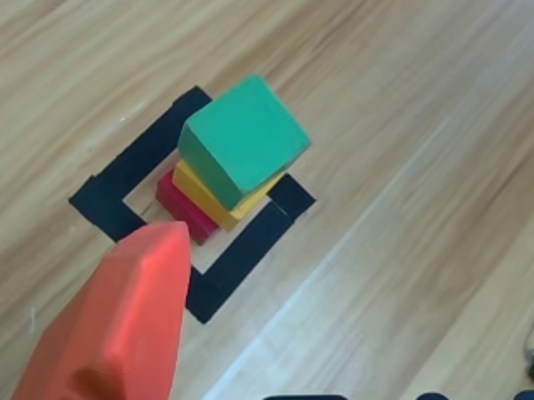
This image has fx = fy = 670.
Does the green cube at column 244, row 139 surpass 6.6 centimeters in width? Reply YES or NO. NO
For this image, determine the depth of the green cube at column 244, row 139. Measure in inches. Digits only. 11.3
